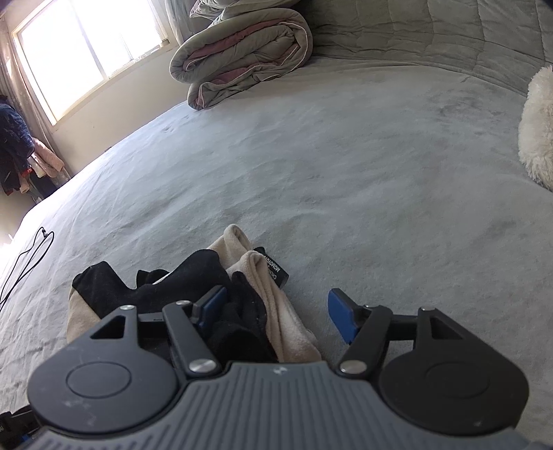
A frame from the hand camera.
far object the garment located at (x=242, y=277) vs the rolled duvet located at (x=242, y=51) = rolled duvet
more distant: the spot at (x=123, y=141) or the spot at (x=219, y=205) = spot at (x=123, y=141)
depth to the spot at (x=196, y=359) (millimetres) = 61
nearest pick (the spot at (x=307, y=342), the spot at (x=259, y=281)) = spot at (x=307, y=342)
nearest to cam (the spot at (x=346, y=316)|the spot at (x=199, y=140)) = spot at (x=346, y=316)
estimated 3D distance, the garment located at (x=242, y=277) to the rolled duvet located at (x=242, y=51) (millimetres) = 841
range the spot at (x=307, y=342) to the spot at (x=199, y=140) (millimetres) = 499
